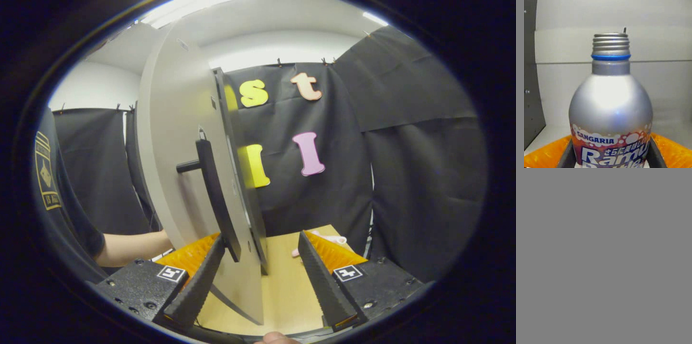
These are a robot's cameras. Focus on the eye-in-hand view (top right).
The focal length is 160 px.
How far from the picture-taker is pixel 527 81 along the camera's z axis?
0.824 ft

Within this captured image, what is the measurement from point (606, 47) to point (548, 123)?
28.7cm

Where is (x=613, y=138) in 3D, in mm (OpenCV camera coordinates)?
(3, 36, 87)

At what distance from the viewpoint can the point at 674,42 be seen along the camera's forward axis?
25.3 centimetres

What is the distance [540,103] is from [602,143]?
9.79 inches

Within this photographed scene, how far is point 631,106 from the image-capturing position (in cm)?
8.9

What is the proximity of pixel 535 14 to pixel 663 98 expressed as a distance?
0.986ft

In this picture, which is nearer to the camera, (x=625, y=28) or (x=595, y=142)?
(x=595, y=142)

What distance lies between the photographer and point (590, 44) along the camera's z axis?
255mm

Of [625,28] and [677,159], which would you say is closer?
[677,159]

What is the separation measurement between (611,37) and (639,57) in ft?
0.576

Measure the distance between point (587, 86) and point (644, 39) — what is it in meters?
0.193

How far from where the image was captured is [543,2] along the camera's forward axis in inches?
9.49

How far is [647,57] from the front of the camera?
0.258 m

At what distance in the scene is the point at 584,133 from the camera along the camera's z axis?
9.1 cm

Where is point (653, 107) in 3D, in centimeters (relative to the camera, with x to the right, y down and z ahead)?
(8.4, 5.2, 28.5)

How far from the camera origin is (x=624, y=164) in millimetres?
97

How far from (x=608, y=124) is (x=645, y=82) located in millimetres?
199

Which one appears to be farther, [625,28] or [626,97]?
[625,28]

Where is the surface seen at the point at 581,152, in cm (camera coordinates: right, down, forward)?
(-1.9, 5.4, 10.0)

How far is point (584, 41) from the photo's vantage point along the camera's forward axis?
0.831ft
